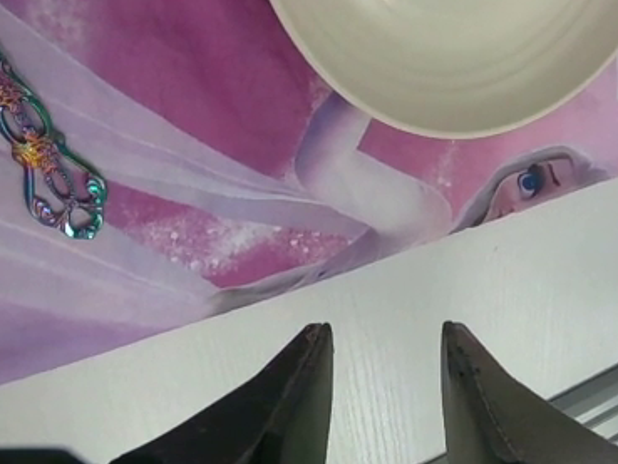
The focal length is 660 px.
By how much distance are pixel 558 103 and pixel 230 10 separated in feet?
0.465

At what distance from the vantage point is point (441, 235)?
302 mm

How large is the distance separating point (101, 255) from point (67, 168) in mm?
34

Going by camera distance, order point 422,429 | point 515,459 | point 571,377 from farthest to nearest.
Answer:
point 571,377
point 422,429
point 515,459

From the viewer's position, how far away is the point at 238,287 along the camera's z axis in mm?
273

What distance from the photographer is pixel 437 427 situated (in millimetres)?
369

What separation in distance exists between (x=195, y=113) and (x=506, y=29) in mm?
137

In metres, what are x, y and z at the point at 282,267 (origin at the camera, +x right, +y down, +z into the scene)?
(-0.011, 0.015, 0.277)

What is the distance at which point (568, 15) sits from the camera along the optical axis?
0.280 metres

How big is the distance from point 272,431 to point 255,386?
0.020 m

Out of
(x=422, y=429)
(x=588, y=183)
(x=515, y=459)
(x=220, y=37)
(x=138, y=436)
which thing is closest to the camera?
(x=515, y=459)

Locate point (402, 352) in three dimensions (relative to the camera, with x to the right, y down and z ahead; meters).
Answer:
(0.048, 0.062, 0.332)

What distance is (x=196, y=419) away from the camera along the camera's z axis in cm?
9.3

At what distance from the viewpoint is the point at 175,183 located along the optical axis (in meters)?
0.245

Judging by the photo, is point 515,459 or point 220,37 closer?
point 515,459

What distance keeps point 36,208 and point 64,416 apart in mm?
91

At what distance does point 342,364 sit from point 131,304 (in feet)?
0.360

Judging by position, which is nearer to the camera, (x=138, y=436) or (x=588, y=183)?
(x=138, y=436)

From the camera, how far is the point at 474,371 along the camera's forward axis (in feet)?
0.353

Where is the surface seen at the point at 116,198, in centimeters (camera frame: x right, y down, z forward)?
(-6.7, -1.2, 23.9)

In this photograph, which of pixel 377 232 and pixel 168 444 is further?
pixel 377 232

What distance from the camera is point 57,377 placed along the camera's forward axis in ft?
0.857

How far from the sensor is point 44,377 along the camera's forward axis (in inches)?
10.19
